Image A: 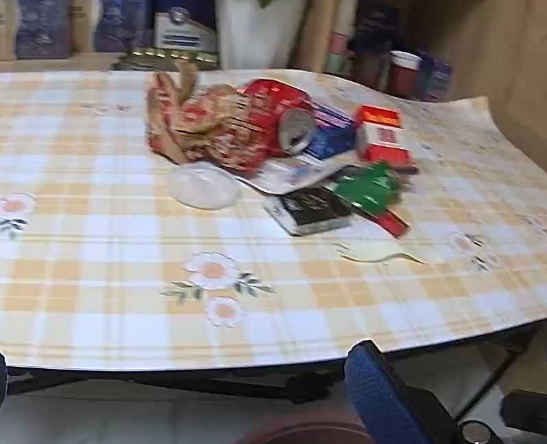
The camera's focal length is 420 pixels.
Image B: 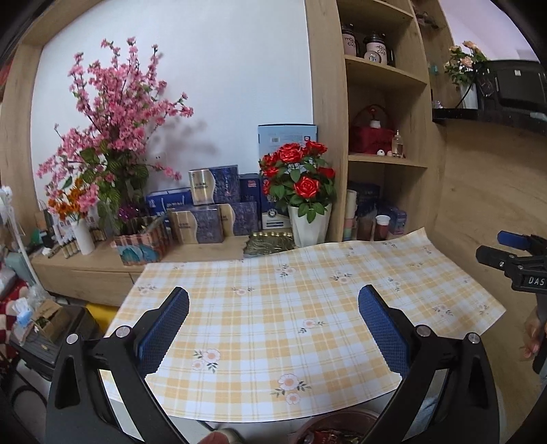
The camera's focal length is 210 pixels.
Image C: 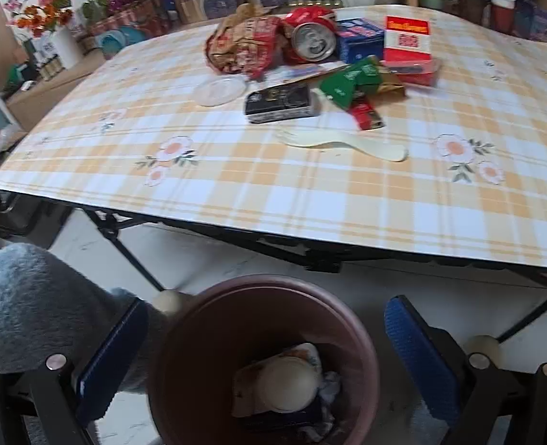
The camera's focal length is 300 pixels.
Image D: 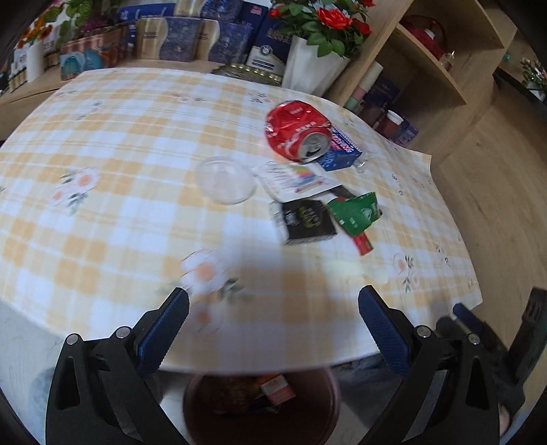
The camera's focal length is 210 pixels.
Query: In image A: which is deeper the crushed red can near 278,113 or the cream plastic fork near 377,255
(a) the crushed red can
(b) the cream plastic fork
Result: a
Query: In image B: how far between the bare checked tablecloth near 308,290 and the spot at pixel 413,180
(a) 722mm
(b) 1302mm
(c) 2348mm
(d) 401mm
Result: a
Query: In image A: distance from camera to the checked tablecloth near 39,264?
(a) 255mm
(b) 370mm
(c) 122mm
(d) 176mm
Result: a
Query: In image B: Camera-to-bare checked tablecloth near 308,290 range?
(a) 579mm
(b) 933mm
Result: a
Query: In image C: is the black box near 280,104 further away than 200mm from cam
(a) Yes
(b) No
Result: a
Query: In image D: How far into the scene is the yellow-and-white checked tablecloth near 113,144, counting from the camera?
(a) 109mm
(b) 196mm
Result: b
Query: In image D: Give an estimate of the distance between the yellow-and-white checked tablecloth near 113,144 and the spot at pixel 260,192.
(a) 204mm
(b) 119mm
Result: a
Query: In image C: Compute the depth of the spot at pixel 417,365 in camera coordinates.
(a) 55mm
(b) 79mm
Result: b
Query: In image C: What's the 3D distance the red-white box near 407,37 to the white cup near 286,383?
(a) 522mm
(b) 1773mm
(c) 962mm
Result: a
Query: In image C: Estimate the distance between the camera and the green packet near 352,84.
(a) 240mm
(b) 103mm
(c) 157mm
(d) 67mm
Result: a
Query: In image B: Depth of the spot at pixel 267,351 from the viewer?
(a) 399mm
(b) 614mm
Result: a
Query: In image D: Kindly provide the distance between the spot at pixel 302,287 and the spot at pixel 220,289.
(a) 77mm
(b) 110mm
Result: a
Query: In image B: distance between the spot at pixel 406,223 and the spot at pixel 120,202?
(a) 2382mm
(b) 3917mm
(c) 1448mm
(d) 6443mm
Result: c
